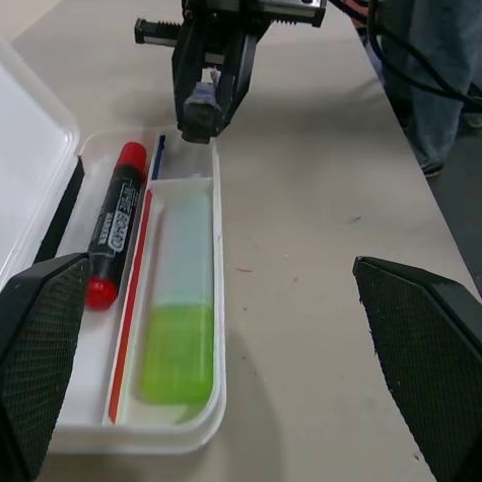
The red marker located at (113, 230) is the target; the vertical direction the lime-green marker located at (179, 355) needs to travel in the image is up.
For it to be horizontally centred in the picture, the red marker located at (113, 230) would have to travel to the right.
